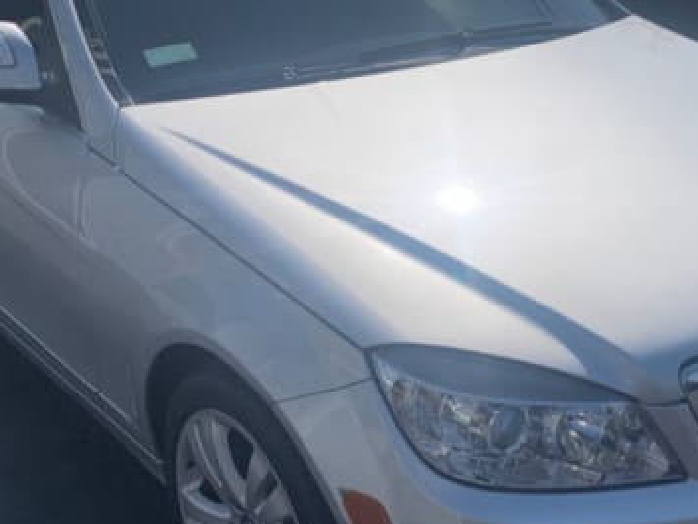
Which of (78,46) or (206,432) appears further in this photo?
(78,46)

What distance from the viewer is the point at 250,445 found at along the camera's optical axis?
2.70 meters

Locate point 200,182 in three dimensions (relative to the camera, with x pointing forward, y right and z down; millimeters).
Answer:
(2829, -314, -170)

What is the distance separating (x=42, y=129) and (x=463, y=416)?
1601 millimetres

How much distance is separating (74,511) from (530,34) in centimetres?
186

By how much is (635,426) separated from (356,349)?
1.67ft

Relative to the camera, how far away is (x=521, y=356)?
2.25 meters

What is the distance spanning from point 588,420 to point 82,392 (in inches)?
64.0

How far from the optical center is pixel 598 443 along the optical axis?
7.35 feet

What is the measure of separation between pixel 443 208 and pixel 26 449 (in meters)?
1.90

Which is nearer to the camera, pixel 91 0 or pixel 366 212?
pixel 366 212

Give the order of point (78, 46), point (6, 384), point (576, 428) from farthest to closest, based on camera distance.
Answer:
point (6, 384) > point (78, 46) > point (576, 428)

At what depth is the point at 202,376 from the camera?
2727 millimetres

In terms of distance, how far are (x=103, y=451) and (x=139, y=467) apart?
0.18m

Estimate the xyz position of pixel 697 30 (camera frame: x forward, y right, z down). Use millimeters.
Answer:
(9034, 2452, -1632)

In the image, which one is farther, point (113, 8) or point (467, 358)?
point (113, 8)

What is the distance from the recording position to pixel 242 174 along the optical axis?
2811 mm

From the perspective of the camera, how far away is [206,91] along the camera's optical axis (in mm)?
3226

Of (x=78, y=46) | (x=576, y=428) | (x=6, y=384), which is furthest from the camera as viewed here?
(x=6, y=384)

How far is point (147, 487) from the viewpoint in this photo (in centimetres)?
375

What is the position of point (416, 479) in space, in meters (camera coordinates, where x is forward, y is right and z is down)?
(2.25, 0.12, 0.37)

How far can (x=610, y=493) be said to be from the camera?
2224 mm

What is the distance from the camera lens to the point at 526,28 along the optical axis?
150 inches
